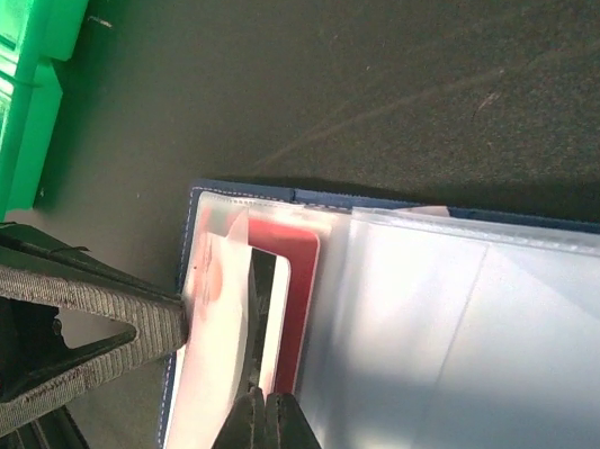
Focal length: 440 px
- Which way to the green bin seen at (17, 33) from the tool tip, left or right? Answer in a sentence.
- Horizontally, the green bin seen at (17, 33) is offset from the gripper to the left.
- Ignoring left-right and up-down, how far ahead of the fingers along the tool axis is the green bin seen at (17, 33)? Round it. Answer in a sentence.
- Measured along the approach axis, the fingertips are short of the green bin seen at (17, 33) by 0.18 metres.
